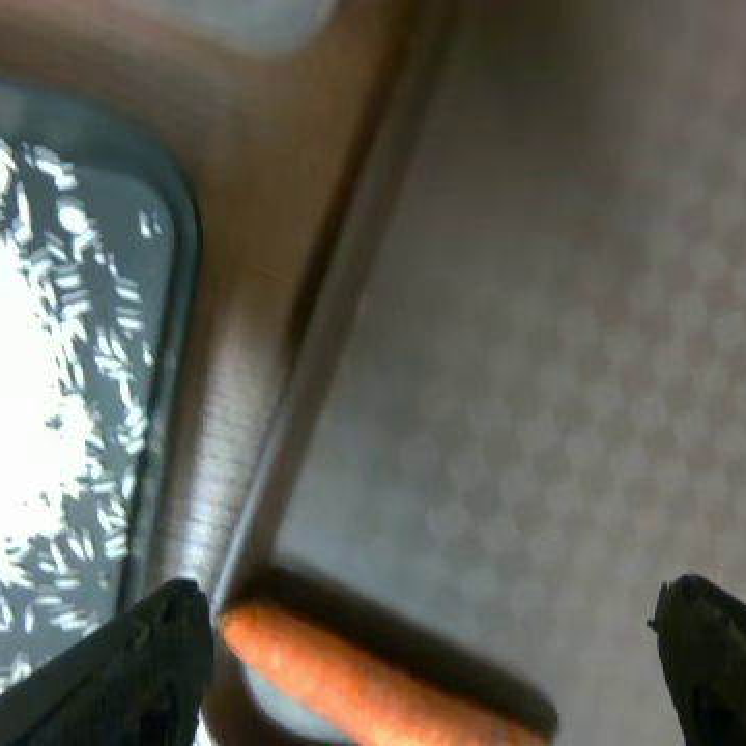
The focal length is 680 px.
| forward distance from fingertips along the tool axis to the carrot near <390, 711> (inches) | 2.2 |
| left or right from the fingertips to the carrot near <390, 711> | left |
